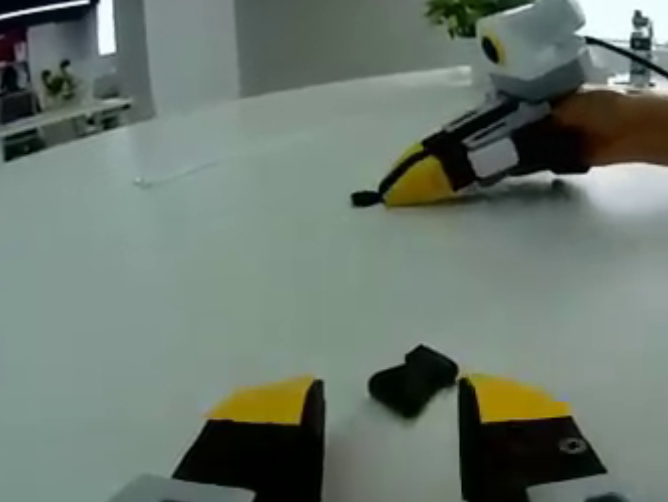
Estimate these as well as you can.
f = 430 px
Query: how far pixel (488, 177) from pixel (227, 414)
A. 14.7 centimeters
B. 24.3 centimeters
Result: B
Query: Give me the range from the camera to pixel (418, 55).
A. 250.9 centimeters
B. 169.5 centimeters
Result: A
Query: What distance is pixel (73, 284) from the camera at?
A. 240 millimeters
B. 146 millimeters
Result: A
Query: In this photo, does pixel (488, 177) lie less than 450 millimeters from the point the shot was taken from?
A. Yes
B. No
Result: A
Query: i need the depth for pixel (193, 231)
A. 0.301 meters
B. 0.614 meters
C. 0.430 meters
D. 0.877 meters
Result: A
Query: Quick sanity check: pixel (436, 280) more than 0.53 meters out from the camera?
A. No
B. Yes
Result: A
